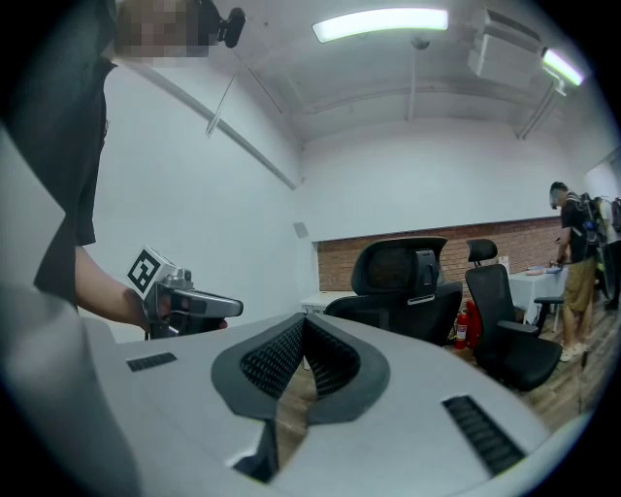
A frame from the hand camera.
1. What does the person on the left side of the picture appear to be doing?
Holding a handheld device
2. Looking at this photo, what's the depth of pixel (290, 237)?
~1733 mm
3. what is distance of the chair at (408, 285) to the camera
~368 mm
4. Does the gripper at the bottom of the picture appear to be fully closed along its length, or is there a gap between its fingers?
There is a gap; partly open
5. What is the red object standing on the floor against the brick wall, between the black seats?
A fire extinguisher
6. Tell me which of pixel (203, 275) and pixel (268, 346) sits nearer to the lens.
pixel (268, 346)
